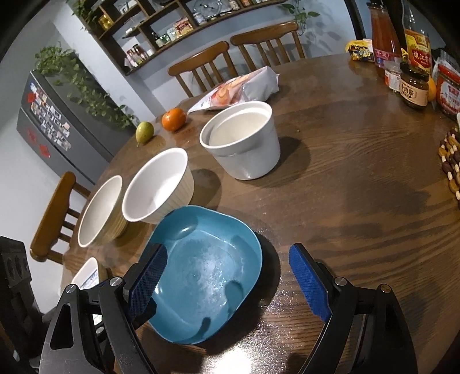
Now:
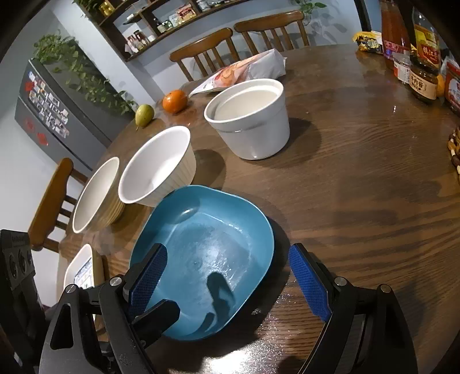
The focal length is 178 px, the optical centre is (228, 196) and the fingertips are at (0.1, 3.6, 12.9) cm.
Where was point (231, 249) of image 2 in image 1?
[226, 263]
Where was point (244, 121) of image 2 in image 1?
[236, 146]
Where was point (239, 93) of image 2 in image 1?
[233, 116]
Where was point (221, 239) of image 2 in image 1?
[217, 254]
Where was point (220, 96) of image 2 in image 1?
[215, 119]
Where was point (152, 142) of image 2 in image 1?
[152, 163]
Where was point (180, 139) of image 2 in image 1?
[179, 161]
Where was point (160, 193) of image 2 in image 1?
[161, 212]
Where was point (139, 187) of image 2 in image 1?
[141, 205]
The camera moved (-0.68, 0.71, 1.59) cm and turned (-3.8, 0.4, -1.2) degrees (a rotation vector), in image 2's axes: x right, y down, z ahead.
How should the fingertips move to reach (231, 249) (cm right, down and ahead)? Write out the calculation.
Same point in image 1: (226, 263)
Lens distortion: small
Without the rotation = (226, 263) rotated by (3.8, -0.4, 1.2) degrees = (224, 250)
Disparity in x = 224 - 231 = -7 px, too small to triangulate
Estimated depth ≈ 14.3 cm
Right of the camera ≈ 0.3 cm
Down from the camera ≈ 4.4 cm
From the fingertips = (right, down, depth) - fingertips = (0.3, 4.4, 14.3) - (0.1, 3.6, 12.9) = (0.2, 0.8, 1.4) cm
If I closed now, would that point be between the fingertips? maybe
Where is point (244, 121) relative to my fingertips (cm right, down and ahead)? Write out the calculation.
Same point in image 1: (236, 146)
Lens distortion: too large to triangulate
Estimated depth ≈ 13.6 cm
Right of the camera ≈ 1.3 cm
Down from the camera ≈ -6.1 cm
From the fingertips = (right, down, depth) - fingertips = (1.3, -6.1, 13.6) - (0.1, 3.6, 12.9) = (1.2, -9.7, 0.7) cm
If I closed now, would that point be between the fingertips? no
